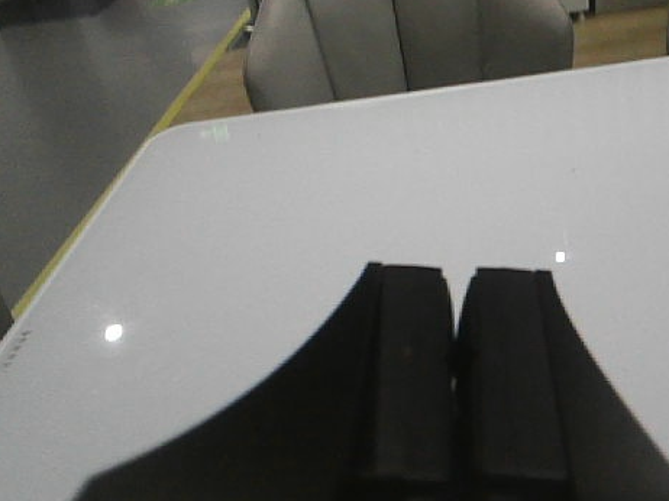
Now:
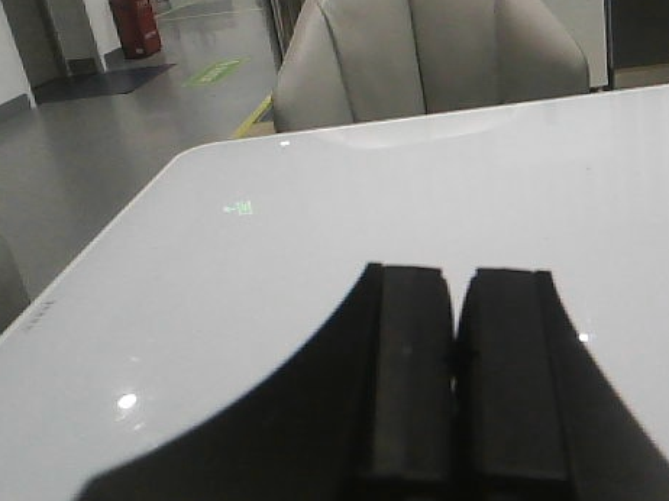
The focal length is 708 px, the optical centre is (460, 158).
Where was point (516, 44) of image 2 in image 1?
[498, 3]
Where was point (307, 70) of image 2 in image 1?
[280, 34]
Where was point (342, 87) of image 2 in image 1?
[317, 50]
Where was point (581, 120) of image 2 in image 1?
[566, 101]
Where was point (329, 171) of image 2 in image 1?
[308, 162]
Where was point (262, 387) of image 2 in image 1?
on the gripper
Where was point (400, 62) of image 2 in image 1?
[377, 21]
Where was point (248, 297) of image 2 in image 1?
[230, 329]
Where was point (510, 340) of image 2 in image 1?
on the gripper
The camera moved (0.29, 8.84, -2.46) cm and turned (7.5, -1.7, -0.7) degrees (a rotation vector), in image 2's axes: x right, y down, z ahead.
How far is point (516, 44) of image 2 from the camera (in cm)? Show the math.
Same point in image 1: (498, 3)
Lens distortion: small
Without the rotation = (498, 3) rotated by (-7.5, 1.7, 0.7) degrees = (519, 98)
Disparity in y = 98 - 44 = 54 px
Pixels from centre = 98 - 158 = -60 px
Depth = (focal length * move down - pixels from centre * move ahead) / disparity = (708 * 8.84 - (-60) * (-2.46)) / 54 = (6258.72 - 147.6) / 54 = 6111.12 / 54 = 113.2 cm
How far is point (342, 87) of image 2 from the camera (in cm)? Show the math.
Same point in image 1: (317, 50)
Lens distortion: small
Without the rotation = (317, 50) rotated by (-7.5, 1.7, 0.7) degrees = (341, 142)
Disparity in y = 142 - 87 = 55 px
Pixels from centre = 142 - 158 = -16 px
Depth = (focal length * move down - pixels from centre * move ahead) / disparity = (708 * 8.84 - (-16) * (-2.46)) / 55 = (6258.72 - 39.36) / 55 = 6219.36 / 55 = 113.1 cm
